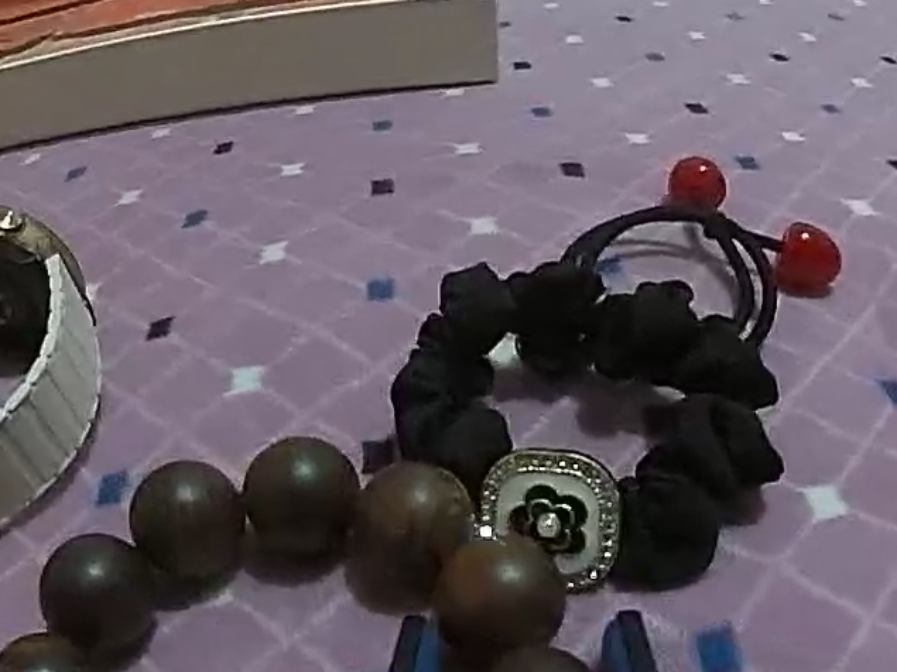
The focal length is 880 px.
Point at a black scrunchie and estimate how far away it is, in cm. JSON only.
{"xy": [711, 451], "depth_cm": 13.7}
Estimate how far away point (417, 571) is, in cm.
13.3
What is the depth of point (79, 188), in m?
0.26
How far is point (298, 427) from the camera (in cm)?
16.7
